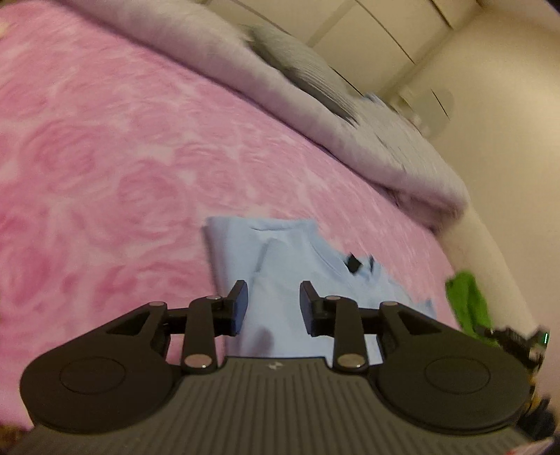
Need the farther of the spot at [420, 121] and the spot at [228, 362] from the camera.
A) the spot at [228, 362]
B) the spot at [420, 121]
B)
Quick one: depth of the spot at [492, 278]?
A) 188.9cm
B) 87.3cm
B)
How far are the spot at [420, 121] and the spot at [103, 155] from each other?
A) 127.4cm
B) 440.1cm
C) 192.6cm
D) 291.2cm
C)
What distance separates the spot at [103, 155] from the camera?
A) 21.7cm
B) 6.8cm
C) 12.2cm
A)
Quick one: depth of the spot at [202, 174]?
A) 30.9cm
B) 51.0cm
A)
Would you say the spot at [286, 86] is behind the spot at [453, 336], depth-wise, from the camera's view?
A) No
B) Yes
B)
